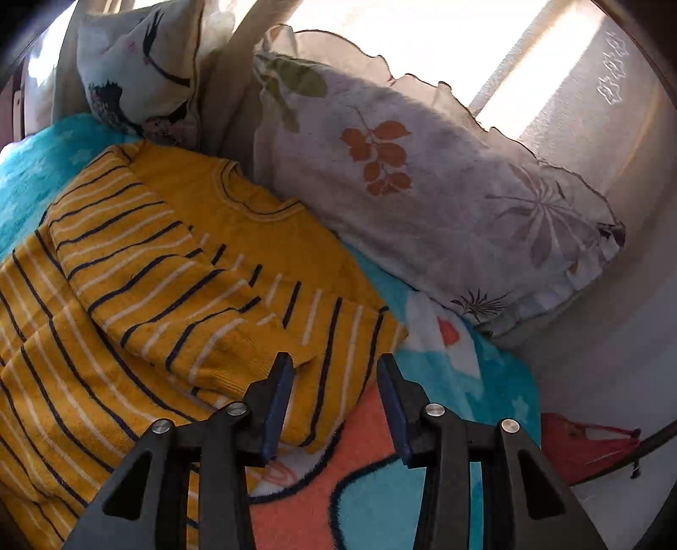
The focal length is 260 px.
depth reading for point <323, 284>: 10 inches.
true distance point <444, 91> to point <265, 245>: 9 inches.
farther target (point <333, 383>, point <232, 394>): Point <333, 383>.
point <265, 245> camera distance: 10 inches.
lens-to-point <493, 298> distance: 9 inches.
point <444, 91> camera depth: 6 inches.
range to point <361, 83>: 6 inches.
